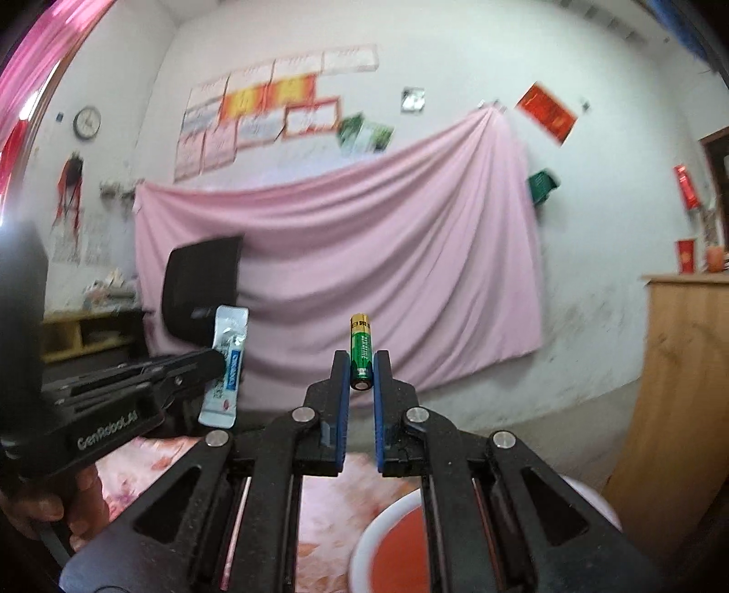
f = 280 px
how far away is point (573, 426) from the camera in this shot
around 36 in
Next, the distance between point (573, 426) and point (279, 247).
around 62 in
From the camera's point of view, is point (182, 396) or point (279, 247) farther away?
point (279, 247)
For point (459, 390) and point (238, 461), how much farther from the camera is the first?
around 41 in
